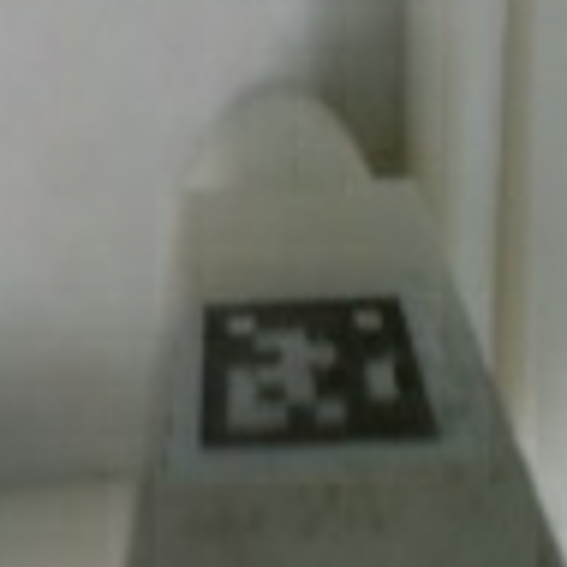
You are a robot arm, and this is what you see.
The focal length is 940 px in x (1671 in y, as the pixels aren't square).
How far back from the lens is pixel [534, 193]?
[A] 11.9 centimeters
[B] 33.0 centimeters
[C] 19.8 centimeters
A
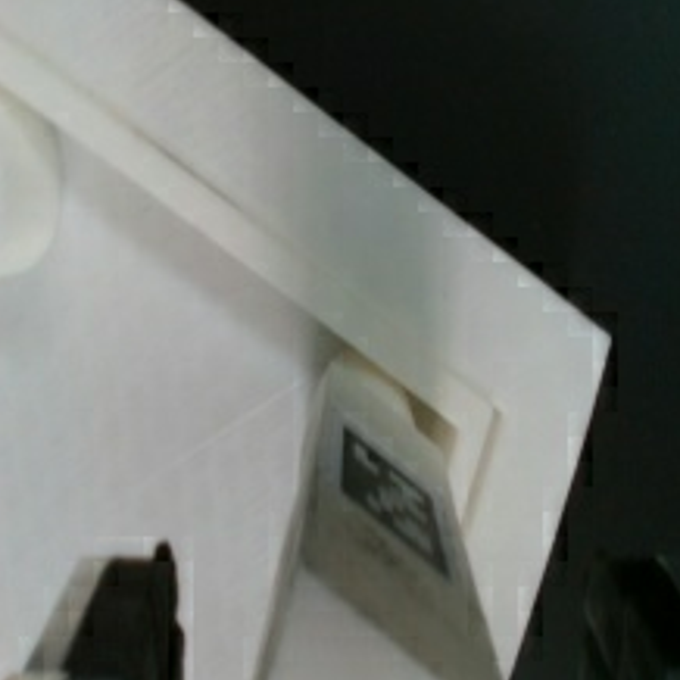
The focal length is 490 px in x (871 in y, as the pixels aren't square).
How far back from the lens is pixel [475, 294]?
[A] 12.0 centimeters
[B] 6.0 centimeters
A
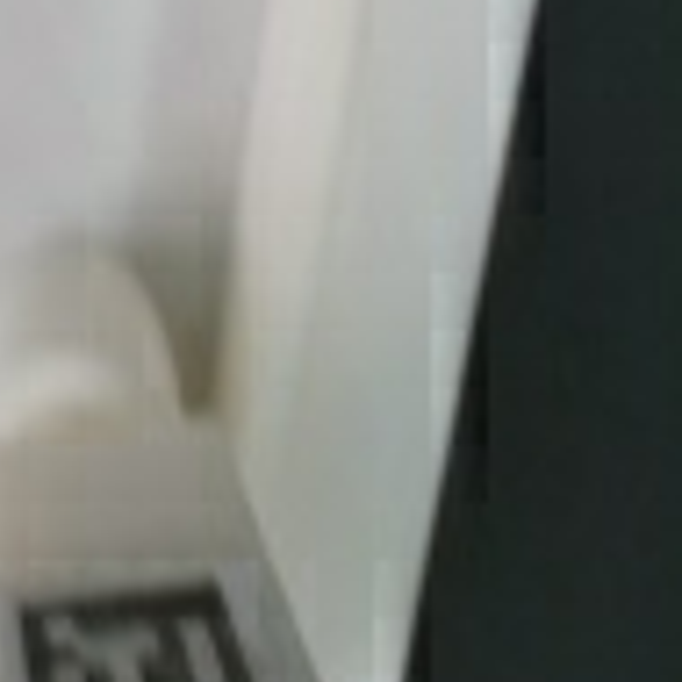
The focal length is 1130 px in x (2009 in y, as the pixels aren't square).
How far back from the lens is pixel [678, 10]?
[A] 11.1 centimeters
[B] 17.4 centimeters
B
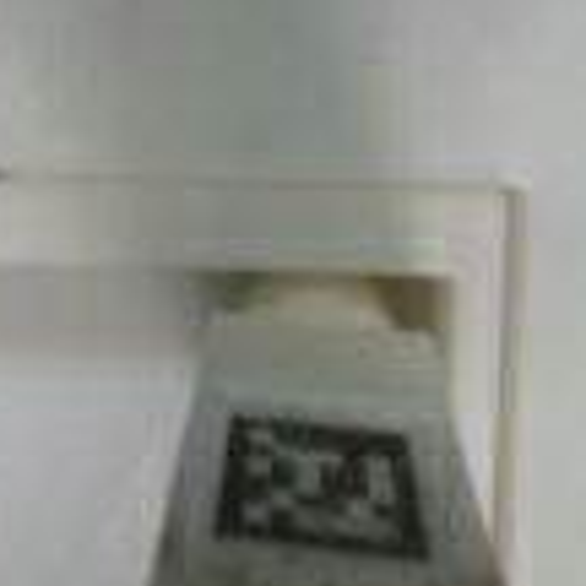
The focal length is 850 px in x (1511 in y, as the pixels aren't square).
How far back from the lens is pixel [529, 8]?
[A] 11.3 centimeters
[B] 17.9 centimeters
A
